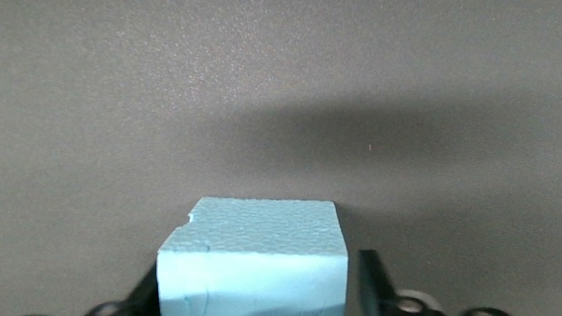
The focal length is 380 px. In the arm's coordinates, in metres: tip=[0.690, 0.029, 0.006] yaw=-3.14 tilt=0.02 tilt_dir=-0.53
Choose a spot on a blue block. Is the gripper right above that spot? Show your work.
Blue block: pixel (253, 282)
Where the gripper would land: (271, 282)
Offset right in the picture ≈ 0.000 m
Offset up in the picture ≈ 0.024 m
Picture right, in the arm's axes = (cos(yaw), sin(yaw)) = (cos(-3.14), sin(-3.14)) = (-1.000, -0.002)
Picture up, in the arm's axes = (-sin(yaw), cos(yaw)) = (0.002, -1.000)
Move = offset right * picture right + offset up * picture up = 0.000 * (-1.000, -0.002) + 0.024 * (0.002, -1.000) = (0.000, -0.024) m
New position = tip + move = (0.690, 0.029) + (0.000, -0.024) = (0.690, 0.005) m
Distance to move = sqrt(0.000^2 + (-0.024)^2) = 0.024 m
Lined up (within 0.02 m)? 0.024 >= 0.02, so no
